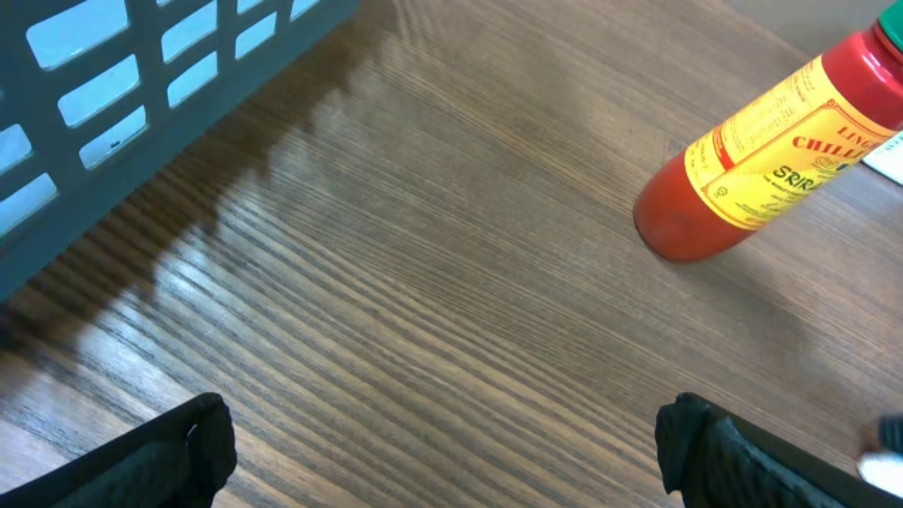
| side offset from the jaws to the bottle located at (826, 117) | Right 15.8 centimeters |
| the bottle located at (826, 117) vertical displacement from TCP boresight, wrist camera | Up 4.0 centimeters |
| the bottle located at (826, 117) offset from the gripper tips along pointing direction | 12.8 centimeters |
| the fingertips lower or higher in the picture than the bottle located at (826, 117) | Lower |
